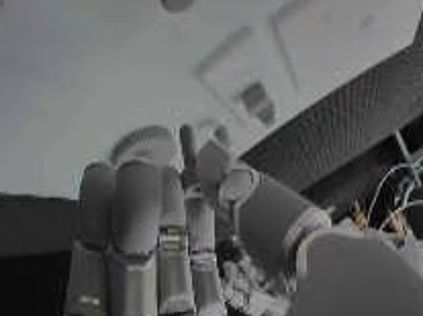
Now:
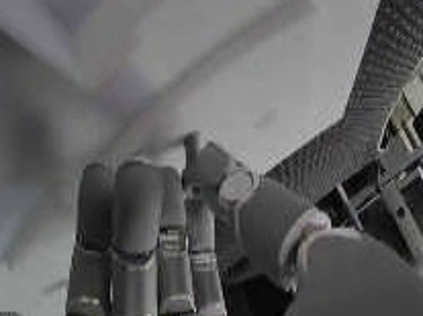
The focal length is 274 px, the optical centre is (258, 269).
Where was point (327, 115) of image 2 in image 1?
[401, 42]
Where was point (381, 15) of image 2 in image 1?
out of view
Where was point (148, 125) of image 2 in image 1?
[307, 10]
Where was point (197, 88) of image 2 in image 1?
out of view
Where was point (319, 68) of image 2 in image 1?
[398, 1]
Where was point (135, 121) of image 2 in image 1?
[302, 5]
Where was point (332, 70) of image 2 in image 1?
[406, 4]
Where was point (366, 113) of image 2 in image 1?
out of view
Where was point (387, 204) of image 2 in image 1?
out of view
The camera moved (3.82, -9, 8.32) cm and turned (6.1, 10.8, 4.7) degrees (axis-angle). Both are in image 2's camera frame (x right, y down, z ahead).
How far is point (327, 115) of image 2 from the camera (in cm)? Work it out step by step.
Match in image 1: (401, 42)
Lens distortion: too large to triangulate
Depth by eye ≈ 22.8 cm
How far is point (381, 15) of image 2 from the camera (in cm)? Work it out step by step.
Match in image 1: out of view, so can't triangulate
Depth by eye ≈ 13.5 cm
